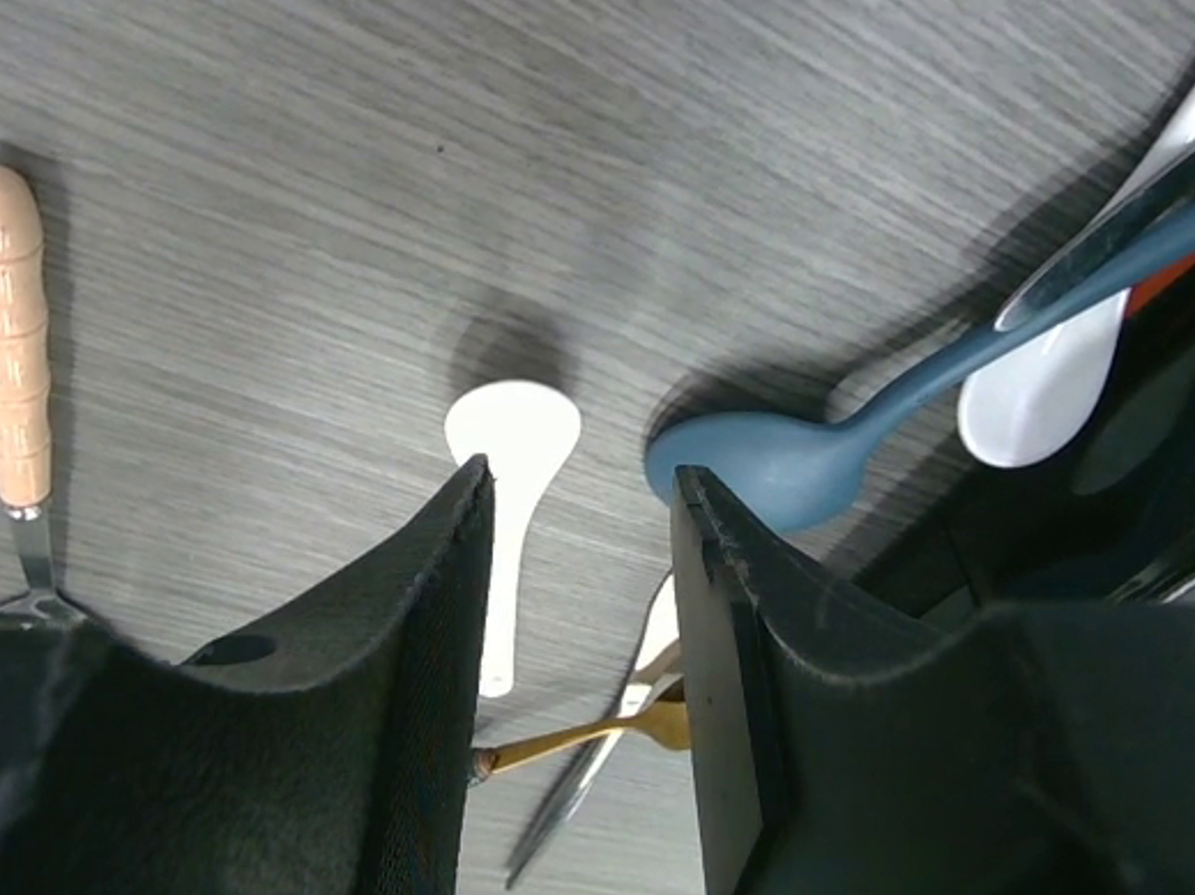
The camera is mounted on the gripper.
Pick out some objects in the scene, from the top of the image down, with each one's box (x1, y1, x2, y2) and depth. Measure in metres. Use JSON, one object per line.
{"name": "white plastic spoon", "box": [444, 380, 580, 697], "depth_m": 0.166}
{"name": "silver knife", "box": [507, 573, 679, 890], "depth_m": 0.242}

